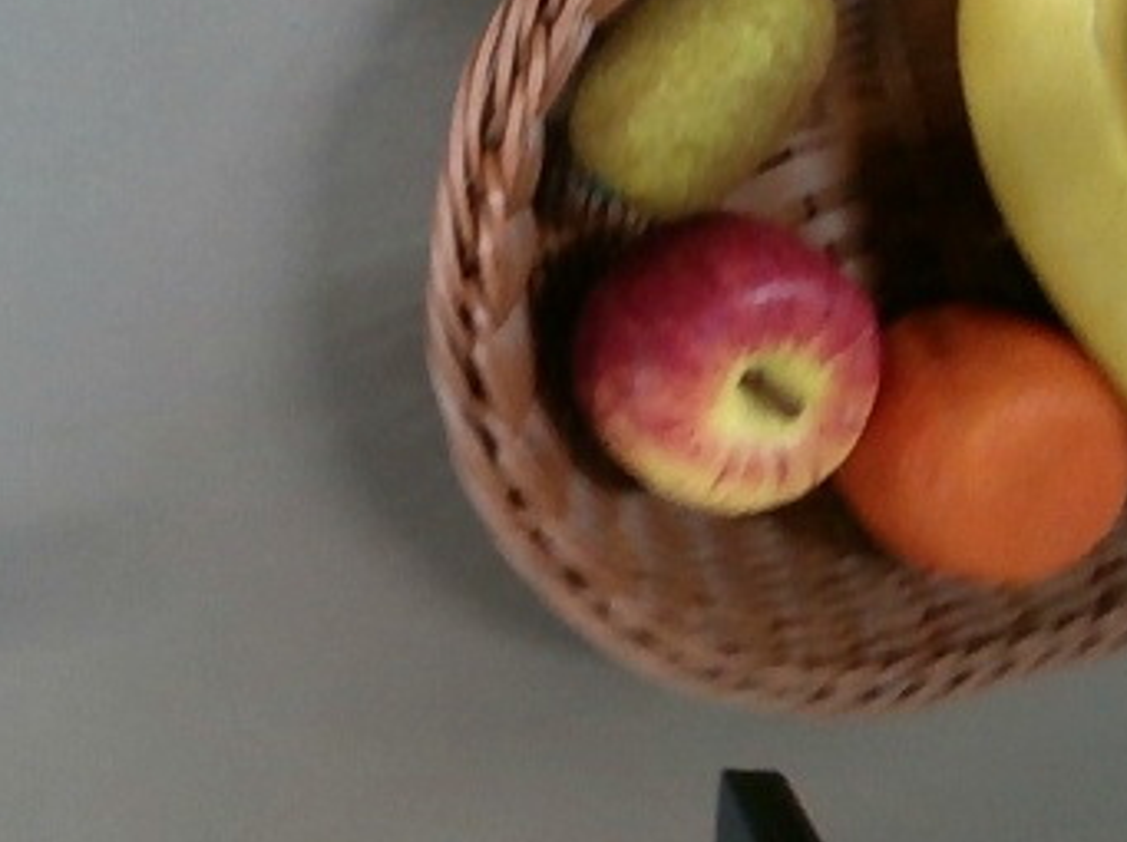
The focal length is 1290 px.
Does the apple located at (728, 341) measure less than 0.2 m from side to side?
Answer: yes
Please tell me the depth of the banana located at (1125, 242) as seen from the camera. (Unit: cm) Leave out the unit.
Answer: 29.2
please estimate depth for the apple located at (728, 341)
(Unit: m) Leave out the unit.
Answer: 0.288
